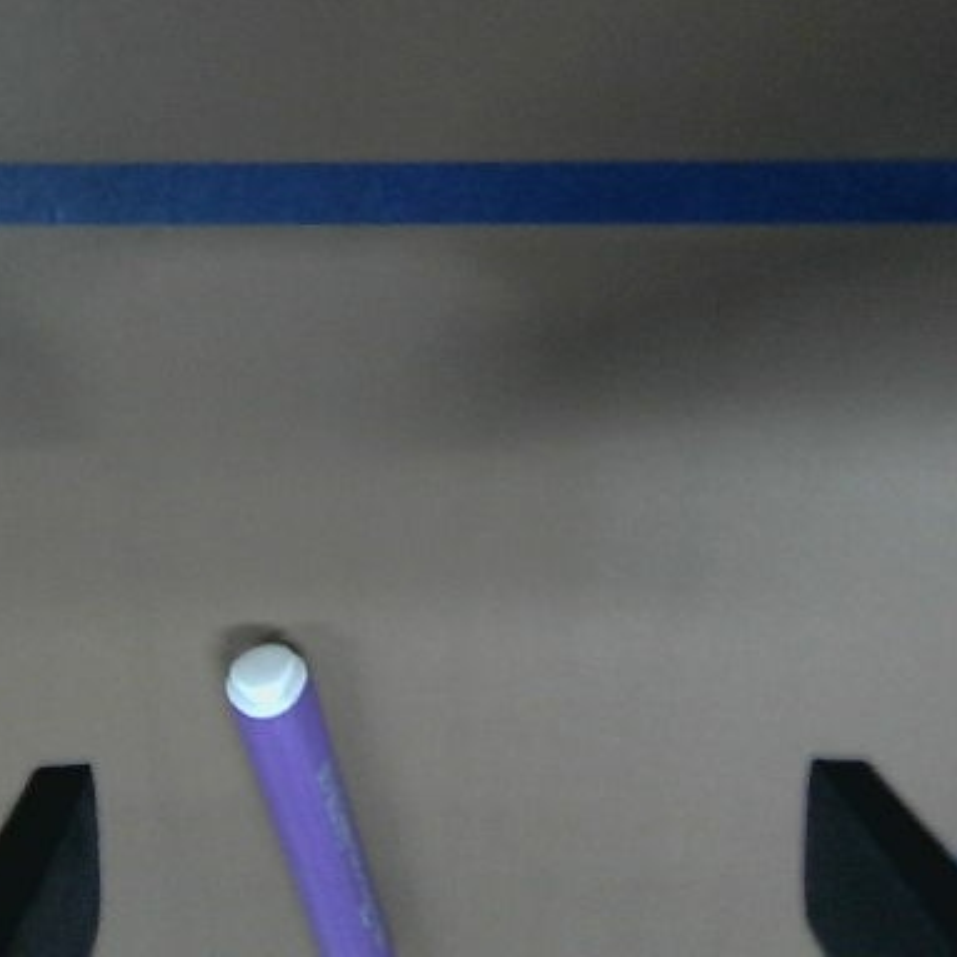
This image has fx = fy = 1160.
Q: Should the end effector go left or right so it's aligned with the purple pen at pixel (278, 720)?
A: Left.
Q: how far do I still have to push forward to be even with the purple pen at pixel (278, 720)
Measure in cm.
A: ~5.0 cm.
